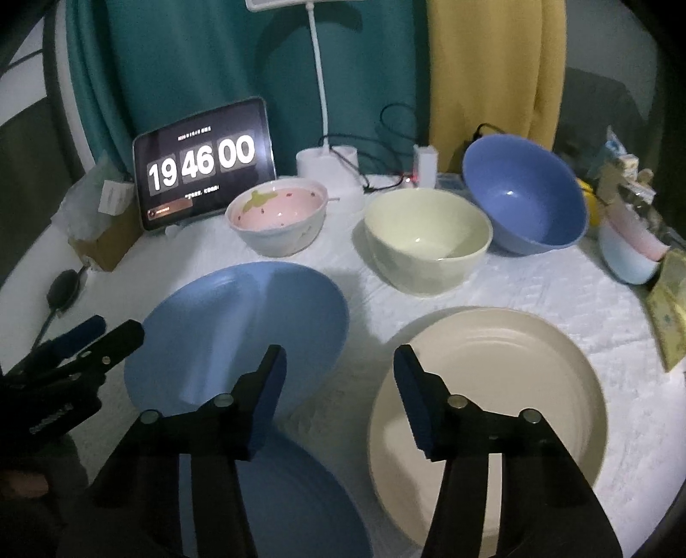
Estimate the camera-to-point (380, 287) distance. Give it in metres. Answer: About 0.256 meters.
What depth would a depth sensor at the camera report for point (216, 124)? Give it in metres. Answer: About 0.332 meters.
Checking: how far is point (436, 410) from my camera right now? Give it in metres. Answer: About 0.071 meters.
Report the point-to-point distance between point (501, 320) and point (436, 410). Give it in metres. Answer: About 0.155 meters.
